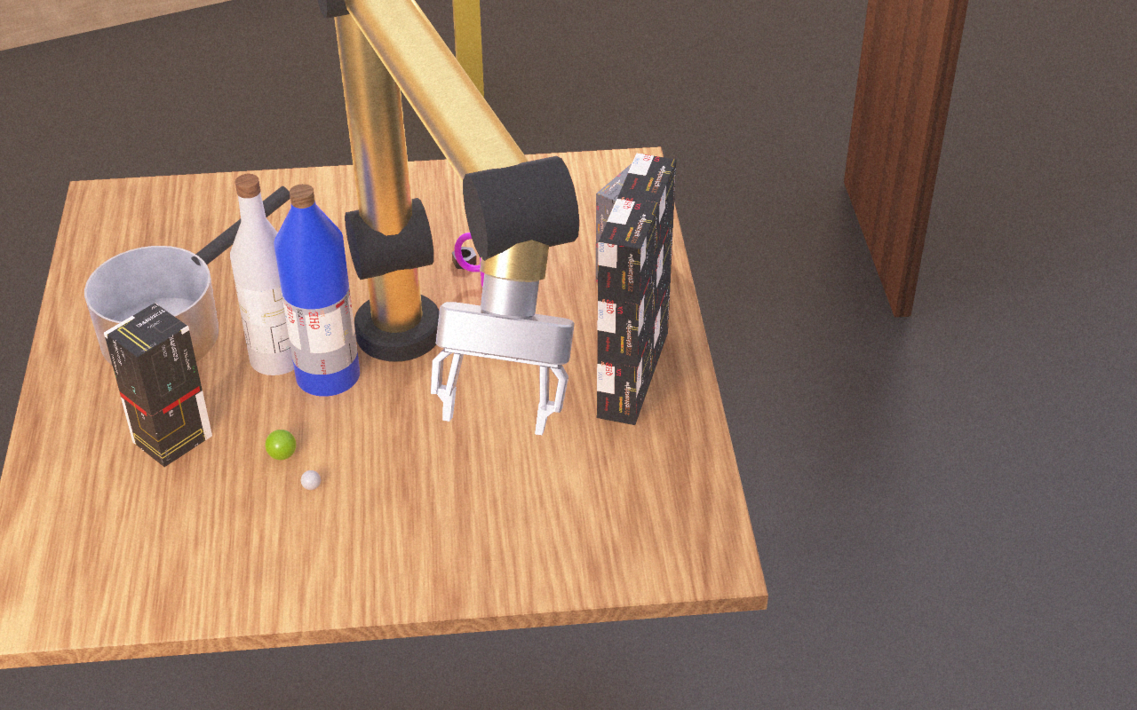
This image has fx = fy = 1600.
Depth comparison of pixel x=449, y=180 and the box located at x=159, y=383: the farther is pixel x=449, y=180.
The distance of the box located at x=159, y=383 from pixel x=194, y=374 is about 0.2 ft.
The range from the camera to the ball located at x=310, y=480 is 6.6 ft.
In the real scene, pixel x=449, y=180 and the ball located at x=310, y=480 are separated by 2.3 ft, point to point.
